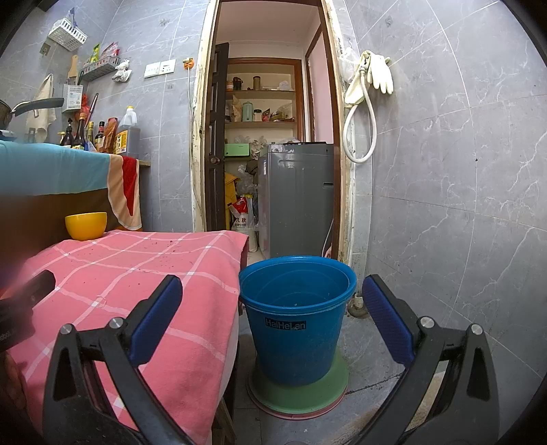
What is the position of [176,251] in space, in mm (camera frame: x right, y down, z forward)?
(-185, 67, 387)

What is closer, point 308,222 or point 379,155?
point 379,155

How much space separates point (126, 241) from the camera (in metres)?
0.433

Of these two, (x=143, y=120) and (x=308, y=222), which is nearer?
(x=143, y=120)

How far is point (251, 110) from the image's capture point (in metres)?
2.050

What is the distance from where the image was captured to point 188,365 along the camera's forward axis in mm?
149

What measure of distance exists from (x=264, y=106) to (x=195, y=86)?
1.459 meters

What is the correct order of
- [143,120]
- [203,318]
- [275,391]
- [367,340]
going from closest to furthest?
1. [203,318]
2. [275,391]
3. [367,340]
4. [143,120]

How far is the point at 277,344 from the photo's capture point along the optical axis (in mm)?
366

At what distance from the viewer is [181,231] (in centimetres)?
91.0

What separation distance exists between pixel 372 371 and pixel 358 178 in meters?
0.843

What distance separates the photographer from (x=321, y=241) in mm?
1385

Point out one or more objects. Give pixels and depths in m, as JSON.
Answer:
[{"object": "green round mat", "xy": [297, 393], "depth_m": 0.394}, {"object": "grey appliance", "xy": [295, 198], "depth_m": 1.315}, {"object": "blue bucket", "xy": [295, 314], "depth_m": 0.317}]

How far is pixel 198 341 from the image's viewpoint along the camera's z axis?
0.178 metres

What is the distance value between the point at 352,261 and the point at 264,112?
1806 millimetres

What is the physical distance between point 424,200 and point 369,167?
393mm

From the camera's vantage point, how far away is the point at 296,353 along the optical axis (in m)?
0.365

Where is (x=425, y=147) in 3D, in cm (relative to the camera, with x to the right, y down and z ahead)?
(53.5, -24.2, 54.8)
